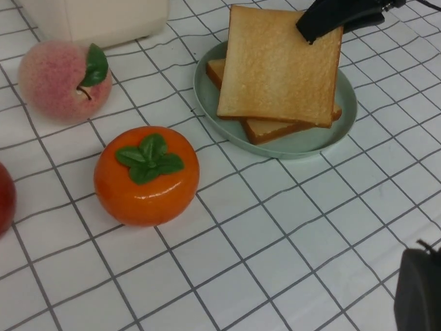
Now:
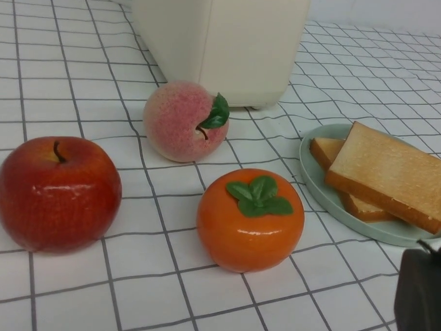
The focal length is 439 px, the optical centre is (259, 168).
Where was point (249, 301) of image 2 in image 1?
[164, 248]
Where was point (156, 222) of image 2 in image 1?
[61, 193]
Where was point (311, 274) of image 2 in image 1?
[218, 207]
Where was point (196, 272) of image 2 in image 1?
[110, 234]
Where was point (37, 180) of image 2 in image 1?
out of view
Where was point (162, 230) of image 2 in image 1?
[68, 201]
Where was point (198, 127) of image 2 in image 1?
[78, 88]
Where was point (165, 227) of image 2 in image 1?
[71, 197]
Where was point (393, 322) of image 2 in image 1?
[294, 233]
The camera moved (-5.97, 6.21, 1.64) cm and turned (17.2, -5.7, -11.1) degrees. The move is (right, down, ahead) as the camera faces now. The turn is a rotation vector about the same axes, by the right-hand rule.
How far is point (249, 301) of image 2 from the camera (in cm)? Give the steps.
In image 1: (164, 248)
Lens distortion: small
With the camera's turn undone = (164, 248) rotated by (-17.2, 5.7, 11.1) degrees = (174, 375)
Disparity in x = 174 - 249 = -75 px
Pixels from centre = 174 - 259 = -85 px
Depth = (focal length * move right - pixels from centre * move ahead) / disparity = (439 * (-5.97) - (-85) * 1.64) / (-75) = (-2620.83 - (-139.4)) / (-75) = -2481.43 / (-75) = 33.1 cm
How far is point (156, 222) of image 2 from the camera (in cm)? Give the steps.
In image 1: (61, 193)
Lens distortion: small
With the camera's turn undone = (61, 193) rotated by (-17.2, 5.7, 11.1) degrees = (89, 291)
Disparity in y = 291 - 222 = 69 px
Pixels from centre = 291 - 168 = 123 px
Depth = (focal length * move down - pixels from centre * move ahead) / disparity = (439 * 6.21 - 123 * 1.64) / 69 = (2726.19 - 201.72) / 69 = 2524.47 / 69 = 36.6 cm
